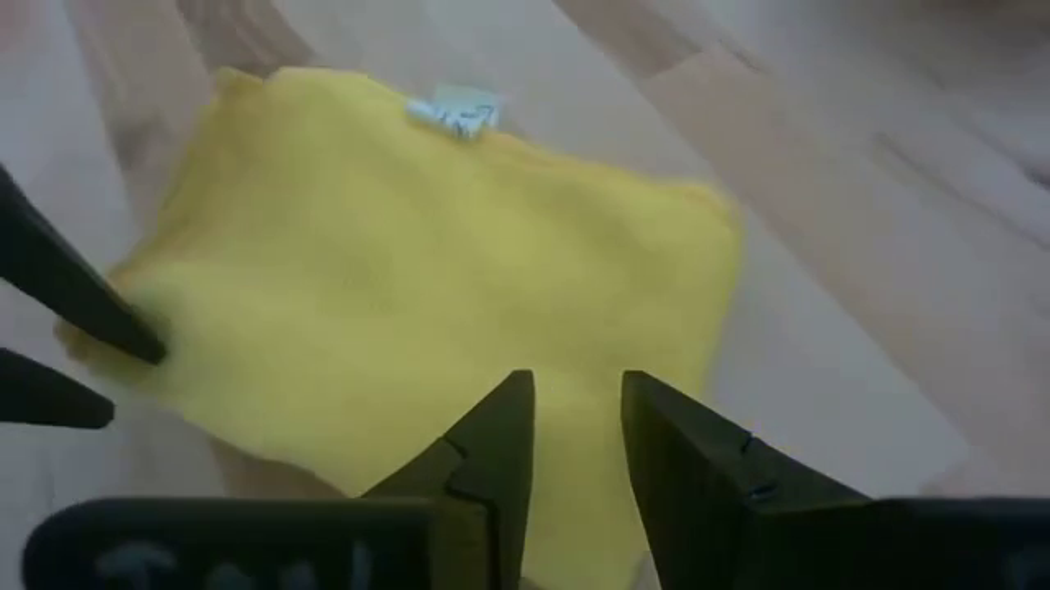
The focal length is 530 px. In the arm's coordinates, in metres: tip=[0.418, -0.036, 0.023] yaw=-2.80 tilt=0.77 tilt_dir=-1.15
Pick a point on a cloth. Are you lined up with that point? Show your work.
Cloth: at (381, 261)
Spot straight below the gripper: (579, 397)
Gap right in the picture: about -0.047 m
Gap up in the picture: about 0.035 m
Picture right, in the arm's axes = (cos(yaw), sin(yaw)) = (cos(-2.80), sin(-2.80)) = (-0.942, -0.335)
Picture up, in the arm's axes = (-sin(yaw), cos(yaw)) = (0.335, -0.942)
Move = gap right * picture right + gap up * picture up = -0.047 * (-0.942, -0.335) + 0.035 * (0.335, -0.942) = (0.056, -0.017) m
Target = tip + move = (0.418, -0.036) + (0.056, -0.017) = (0.474, -0.053) m
Length of the move = sqrt(0.056^2 + (-0.017)^2) = 0.059 m
Lined up (within 0.02 m)? 0.059 >= 0.02, so no
